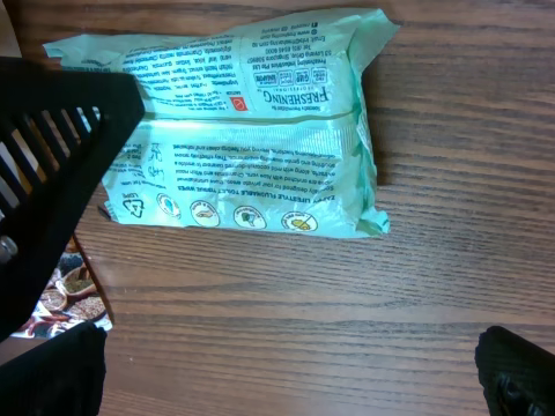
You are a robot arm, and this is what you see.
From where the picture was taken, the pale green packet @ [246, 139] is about 125 millimetres away.
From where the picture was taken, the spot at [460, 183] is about 138 millimetres away.
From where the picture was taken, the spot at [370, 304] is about 178 millimetres away.
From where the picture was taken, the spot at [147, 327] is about 231 millimetres away.
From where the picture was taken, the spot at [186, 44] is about 118 millimetres away.
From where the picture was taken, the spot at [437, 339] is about 177 millimetres away.
